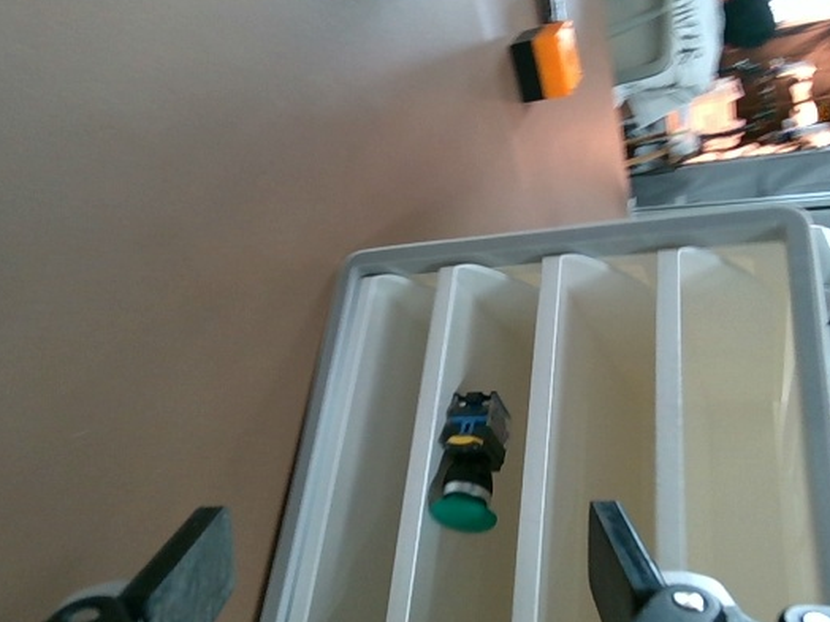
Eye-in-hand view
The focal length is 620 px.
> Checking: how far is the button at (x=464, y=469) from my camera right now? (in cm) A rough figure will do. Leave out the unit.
35
